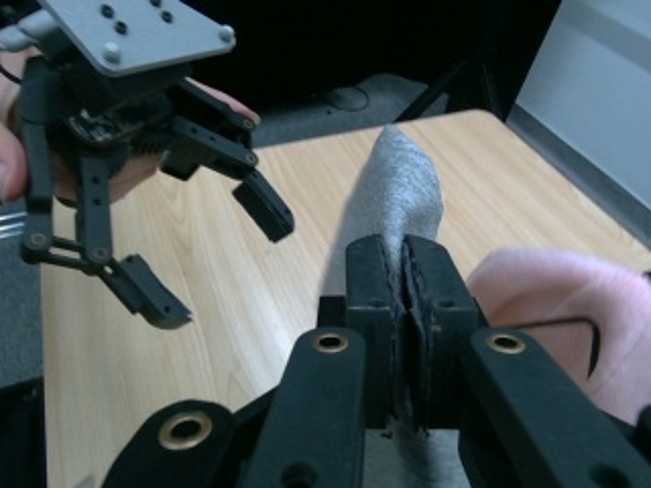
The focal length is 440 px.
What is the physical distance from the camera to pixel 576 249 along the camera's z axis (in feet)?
1.545

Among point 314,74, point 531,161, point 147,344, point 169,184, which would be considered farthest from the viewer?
point 314,74

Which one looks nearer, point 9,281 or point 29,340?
point 29,340

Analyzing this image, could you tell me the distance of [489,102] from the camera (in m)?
1.467

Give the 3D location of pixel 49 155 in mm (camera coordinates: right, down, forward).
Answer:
(-119, -38, 198)

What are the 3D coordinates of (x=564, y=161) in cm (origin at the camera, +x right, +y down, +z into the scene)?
(87.7, -30.2, 155.8)

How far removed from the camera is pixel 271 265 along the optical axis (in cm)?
43.3

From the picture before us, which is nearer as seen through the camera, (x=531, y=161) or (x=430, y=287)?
(x=430, y=287)

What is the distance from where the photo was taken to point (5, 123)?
19.6 centimetres

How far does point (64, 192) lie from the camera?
0.209 meters

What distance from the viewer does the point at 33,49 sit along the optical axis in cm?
20.1

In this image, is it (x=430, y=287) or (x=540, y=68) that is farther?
(x=540, y=68)

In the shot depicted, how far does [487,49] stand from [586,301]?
143.8cm

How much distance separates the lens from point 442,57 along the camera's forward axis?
173.6 cm

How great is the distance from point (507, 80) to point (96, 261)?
159.3cm

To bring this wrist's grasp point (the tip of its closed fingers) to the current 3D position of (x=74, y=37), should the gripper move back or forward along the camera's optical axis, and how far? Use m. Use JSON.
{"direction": "forward", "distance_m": 0.040}

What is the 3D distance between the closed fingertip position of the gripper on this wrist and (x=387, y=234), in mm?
9

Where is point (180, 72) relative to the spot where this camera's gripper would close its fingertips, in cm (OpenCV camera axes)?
(-7.5, -7.6, 7.0)

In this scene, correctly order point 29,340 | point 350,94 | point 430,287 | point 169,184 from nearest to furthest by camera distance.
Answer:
point 430,287 → point 169,184 → point 29,340 → point 350,94

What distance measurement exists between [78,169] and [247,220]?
27.7cm

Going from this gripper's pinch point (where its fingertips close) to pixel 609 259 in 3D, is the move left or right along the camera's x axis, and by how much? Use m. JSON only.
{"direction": "right", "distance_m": 0.295}

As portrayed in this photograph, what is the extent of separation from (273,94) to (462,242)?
1320 mm

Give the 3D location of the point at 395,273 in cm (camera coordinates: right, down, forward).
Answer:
(1.6, 0.7, 10.0)

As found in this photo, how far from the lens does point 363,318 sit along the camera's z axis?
0.254 feet

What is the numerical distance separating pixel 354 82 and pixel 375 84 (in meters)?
0.148

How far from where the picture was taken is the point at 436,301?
0.077 m

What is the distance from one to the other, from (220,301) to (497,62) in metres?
1.429
